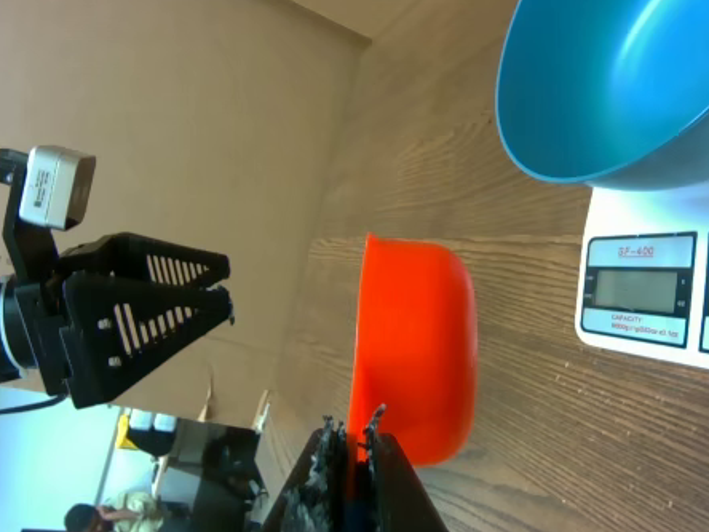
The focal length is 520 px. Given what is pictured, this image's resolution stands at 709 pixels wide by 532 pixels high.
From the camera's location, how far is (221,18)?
89.1cm

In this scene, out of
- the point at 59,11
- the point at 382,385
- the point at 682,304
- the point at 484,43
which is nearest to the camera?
the point at 382,385

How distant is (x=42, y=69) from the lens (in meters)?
0.806

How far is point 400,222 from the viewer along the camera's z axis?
62.3 cm

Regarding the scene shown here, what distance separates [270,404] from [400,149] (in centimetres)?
52.8

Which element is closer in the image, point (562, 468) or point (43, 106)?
point (562, 468)

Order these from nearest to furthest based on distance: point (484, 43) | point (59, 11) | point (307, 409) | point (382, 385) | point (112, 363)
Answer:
point (382, 385)
point (112, 363)
point (484, 43)
point (307, 409)
point (59, 11)

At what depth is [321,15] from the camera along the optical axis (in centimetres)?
89.3

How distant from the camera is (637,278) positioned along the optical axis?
269mm

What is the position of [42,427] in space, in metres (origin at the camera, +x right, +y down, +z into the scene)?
(-1.494, 0.773, 2.501)

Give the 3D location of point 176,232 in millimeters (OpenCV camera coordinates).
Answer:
(-303, -57, 893)

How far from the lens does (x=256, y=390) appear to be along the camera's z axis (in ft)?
3.158

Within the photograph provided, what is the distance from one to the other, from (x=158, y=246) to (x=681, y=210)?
31.9 cm

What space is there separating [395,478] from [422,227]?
1.649 ft

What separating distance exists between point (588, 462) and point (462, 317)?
22.5 centimetres

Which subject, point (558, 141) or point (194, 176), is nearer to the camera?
point (558, 141)

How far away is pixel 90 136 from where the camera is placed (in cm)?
83.6

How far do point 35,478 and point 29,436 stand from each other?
0.688ft

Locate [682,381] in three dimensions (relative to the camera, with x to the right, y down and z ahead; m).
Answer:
(0.164, 0.057, 0.252)

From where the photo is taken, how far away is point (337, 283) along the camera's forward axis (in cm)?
78.0

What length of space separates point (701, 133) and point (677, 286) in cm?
10.2

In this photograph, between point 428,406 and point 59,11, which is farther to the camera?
point 59,11

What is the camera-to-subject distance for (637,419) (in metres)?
0.270
